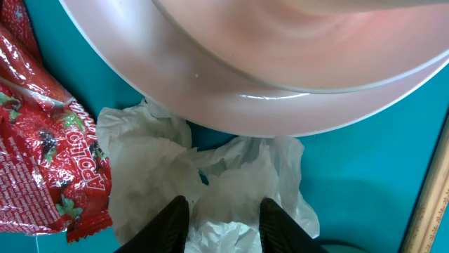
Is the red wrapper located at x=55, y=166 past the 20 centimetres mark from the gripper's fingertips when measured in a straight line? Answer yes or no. No
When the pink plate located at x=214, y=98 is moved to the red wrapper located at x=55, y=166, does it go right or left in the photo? Left
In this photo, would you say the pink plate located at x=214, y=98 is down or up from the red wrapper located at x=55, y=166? Up
